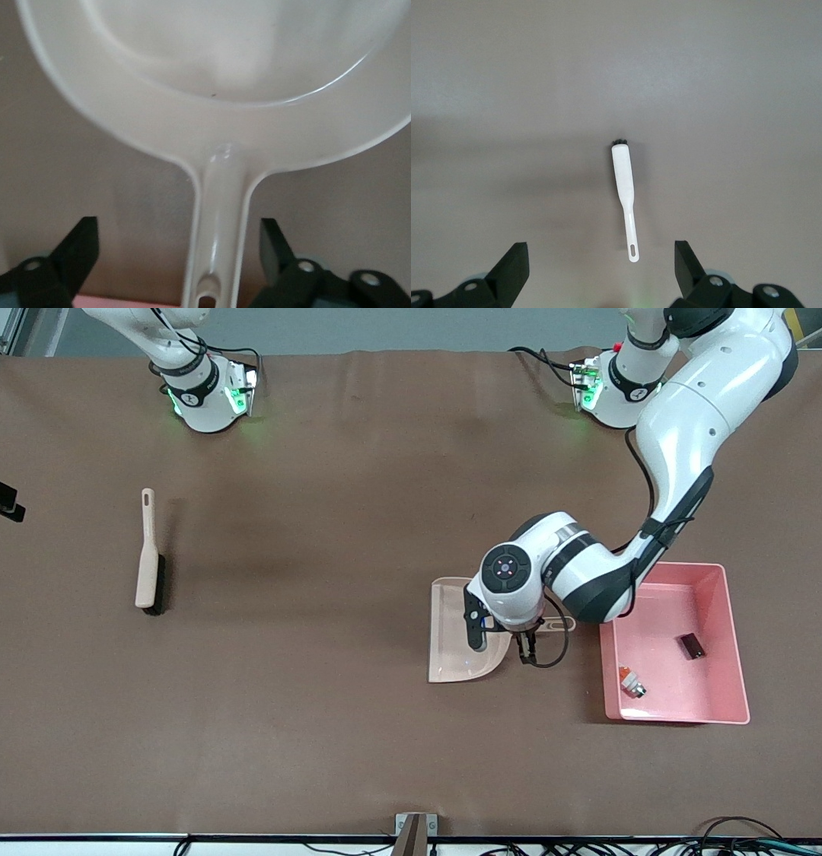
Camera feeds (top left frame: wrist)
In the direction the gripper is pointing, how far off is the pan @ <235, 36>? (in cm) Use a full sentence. Depth-wise, along the approach, the pan @ <235, 36> lies in front of the fingers by 3.6 cm.
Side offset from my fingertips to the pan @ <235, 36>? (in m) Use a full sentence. The left/right gap between the gripper fingers and the pan @ <235, 36> measures 0.033 m to the right.
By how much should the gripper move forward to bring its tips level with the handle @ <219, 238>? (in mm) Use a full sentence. For the fingertips to be even with the handle @ <219, 238>, the arm must advance 9 mm.
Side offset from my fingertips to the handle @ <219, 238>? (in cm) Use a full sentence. The lateral shift required before the jaws line up with the handle @ <219, 238> is 2.3 cm to the right.
